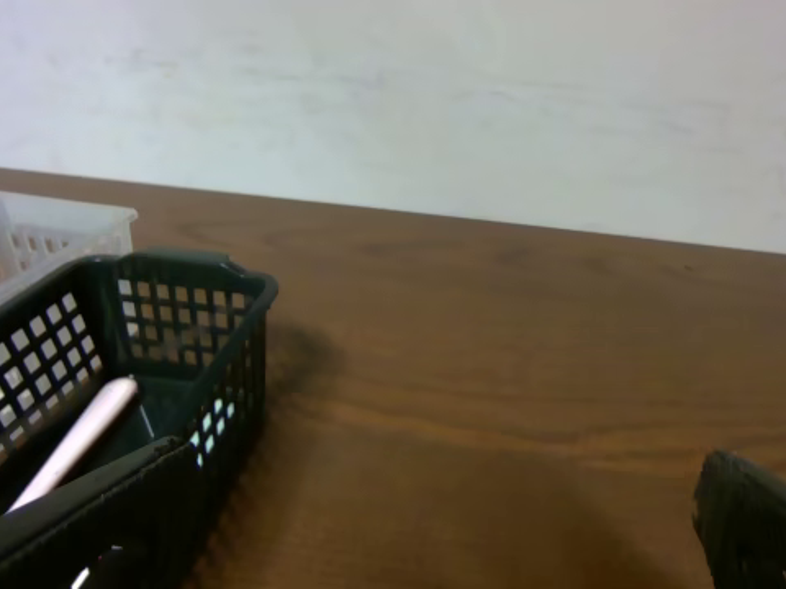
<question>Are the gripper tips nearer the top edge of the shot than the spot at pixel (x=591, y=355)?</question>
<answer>No.</answer>
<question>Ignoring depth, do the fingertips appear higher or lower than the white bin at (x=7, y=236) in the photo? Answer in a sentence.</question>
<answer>In the photo, the fingertips appear lower than the white bin at (x=7, y=236).</answer>
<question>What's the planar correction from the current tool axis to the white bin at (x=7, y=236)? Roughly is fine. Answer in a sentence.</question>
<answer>It's 307 mm left and 46 mm down.</answer>
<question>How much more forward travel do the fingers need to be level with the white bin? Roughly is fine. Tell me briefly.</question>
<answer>277 mm in the pointing direction.</answer>
